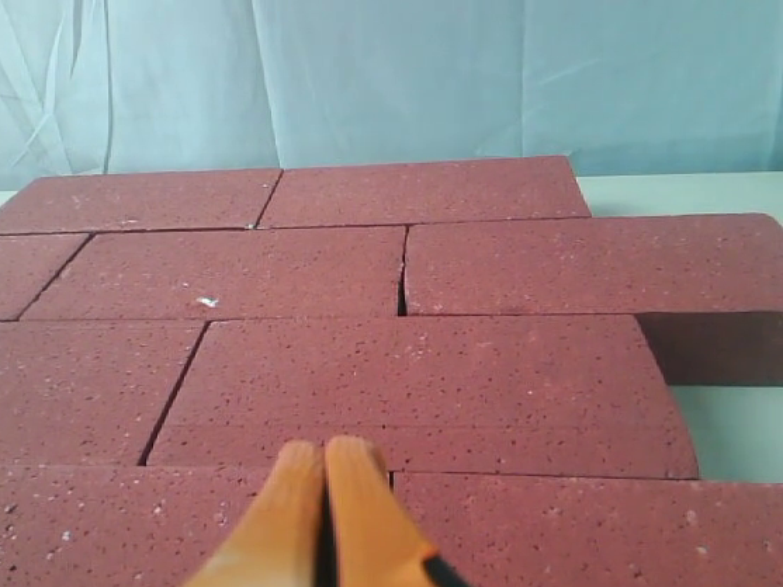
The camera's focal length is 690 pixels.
How far ahead, along the approach direction, is the brick field located at (418,374) from the gripper fingers, in mm?

212 mm

does the gripper's pointing line pass within 38 mm of the brick field located at (418,374)

No

